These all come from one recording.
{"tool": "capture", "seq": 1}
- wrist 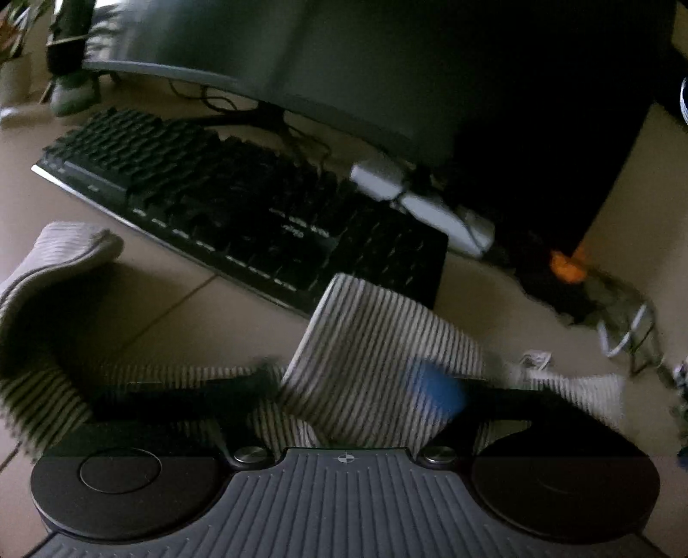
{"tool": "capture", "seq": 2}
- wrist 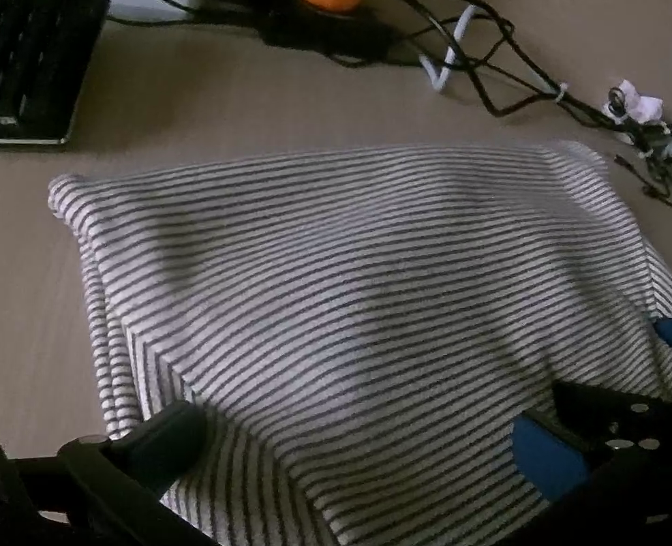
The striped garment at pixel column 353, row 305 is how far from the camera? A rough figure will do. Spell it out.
One hundred sixty-four millimetres.
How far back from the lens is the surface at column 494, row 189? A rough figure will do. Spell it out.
Two hundred thirty-four millimetres.
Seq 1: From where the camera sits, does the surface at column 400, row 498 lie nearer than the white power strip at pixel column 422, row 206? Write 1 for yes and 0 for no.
1
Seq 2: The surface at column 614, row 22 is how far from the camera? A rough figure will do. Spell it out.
Four hundred twenty-one millimetres.
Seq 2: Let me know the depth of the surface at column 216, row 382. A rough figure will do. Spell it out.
One hundred forty-two millimetres.
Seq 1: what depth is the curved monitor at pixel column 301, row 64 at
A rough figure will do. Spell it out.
Two hundred thirty-eight millimetres.
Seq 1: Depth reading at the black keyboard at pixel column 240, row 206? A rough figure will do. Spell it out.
Two hundred twenty-four millimetres.
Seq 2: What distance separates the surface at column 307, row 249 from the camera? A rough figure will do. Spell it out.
One hundred seventy-three millimetres.
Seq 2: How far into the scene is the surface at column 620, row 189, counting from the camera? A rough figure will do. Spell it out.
Four hundred seventeen millimetres.
